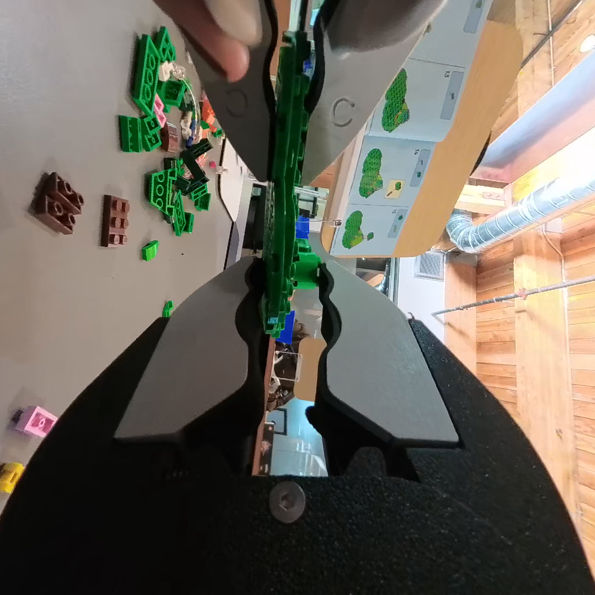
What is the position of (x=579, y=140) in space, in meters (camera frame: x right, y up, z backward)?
(2.089, 1.169, -2.322)

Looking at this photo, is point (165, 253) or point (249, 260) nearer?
point (249, 260)

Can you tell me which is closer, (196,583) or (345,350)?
(196,583)

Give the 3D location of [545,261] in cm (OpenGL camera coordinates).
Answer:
(231.5, 34.6, -296.1)

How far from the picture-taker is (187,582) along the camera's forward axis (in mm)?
42

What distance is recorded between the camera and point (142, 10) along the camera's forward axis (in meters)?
0.146

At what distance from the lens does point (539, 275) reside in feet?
9.609

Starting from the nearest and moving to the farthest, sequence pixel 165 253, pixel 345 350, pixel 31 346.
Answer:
pixel 345 350 < pixel 31 346 < pixel 165 253

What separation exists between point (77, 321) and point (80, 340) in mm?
11

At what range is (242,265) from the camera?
11.6 cm

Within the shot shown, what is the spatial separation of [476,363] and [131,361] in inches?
181.95

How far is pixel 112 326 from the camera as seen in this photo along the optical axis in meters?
0.166

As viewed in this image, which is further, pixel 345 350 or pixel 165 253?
pixel 165 253

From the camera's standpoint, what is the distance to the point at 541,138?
2.526 metres

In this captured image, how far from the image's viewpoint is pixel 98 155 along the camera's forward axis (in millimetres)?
131

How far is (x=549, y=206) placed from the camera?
7.398ft

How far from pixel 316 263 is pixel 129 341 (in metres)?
0.133

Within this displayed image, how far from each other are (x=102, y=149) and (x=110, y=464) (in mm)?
133

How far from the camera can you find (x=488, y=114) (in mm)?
452

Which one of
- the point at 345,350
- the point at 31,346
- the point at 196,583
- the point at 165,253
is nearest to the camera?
the point at 196,583

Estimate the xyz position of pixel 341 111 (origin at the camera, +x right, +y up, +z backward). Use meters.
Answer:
(0.013, 0.056, -0.091)

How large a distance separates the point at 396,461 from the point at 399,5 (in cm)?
9.6

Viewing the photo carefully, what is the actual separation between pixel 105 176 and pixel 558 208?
288.9 centimetres
